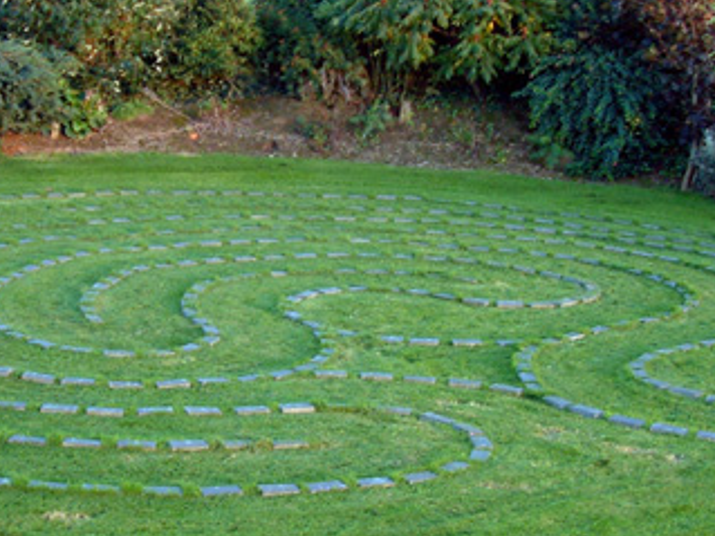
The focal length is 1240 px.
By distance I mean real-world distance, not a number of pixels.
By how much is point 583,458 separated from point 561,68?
34.3 feet

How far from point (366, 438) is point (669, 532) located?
5.66ft

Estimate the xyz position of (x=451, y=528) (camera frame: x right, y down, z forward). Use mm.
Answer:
(409, 1136, 5499)

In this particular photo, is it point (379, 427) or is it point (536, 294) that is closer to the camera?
point (379, 427)

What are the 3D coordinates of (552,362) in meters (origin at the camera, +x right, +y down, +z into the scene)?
(1.26, 0.61, 8.16)

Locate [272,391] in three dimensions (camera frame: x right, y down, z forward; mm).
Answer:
(-504, 725, 7336)

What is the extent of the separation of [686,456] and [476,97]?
37.8 feet

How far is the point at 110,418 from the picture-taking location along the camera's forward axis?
6.76 meters

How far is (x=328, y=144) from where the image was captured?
54.1 ft

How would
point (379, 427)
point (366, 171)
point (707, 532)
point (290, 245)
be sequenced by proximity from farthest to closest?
point (366, 171) > point (290, 245) > point (379, 427) > point (707, 532)

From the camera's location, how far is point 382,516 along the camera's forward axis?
5.59 m

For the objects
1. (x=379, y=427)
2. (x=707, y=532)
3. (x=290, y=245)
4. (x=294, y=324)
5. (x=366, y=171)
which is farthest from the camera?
(x=366, y=171)

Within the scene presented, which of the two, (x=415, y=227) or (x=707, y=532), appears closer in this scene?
(x=707, y=532)

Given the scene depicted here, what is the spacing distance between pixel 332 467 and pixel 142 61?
11.8 m

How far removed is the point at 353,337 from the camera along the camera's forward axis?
8561mm

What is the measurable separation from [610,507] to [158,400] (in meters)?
2.65

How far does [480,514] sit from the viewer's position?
568 centimetres

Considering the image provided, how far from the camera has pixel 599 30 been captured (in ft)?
52.2

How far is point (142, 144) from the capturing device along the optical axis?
1620cm

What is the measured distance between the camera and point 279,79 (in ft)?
58.1

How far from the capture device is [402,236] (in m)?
11.8

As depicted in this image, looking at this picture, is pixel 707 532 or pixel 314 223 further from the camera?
pixel 314 223

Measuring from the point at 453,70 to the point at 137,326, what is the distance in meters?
9.26
